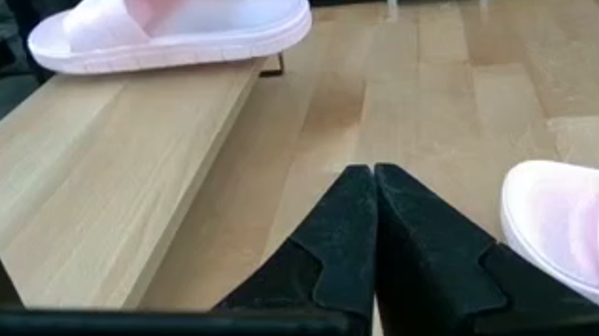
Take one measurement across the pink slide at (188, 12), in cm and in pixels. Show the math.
Physical size ≈ 25.5 cm
Edge pixels: (34, 28), (307, 0)
Apparent size = √((307 - 34)² + (28 - 0)²) = 274 px
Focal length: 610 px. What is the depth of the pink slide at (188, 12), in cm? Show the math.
Distance = focal length · physical size / apparent size = 610 · 25.5 / 274 = 56.8 cm
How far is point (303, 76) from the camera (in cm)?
61.8
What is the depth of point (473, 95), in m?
0.529
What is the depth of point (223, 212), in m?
0.431
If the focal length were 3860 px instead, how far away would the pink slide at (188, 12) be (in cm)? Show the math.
Distance = focal length · physical size / apparent size = 3860 · 25.5 / 274 = 359.2 cm
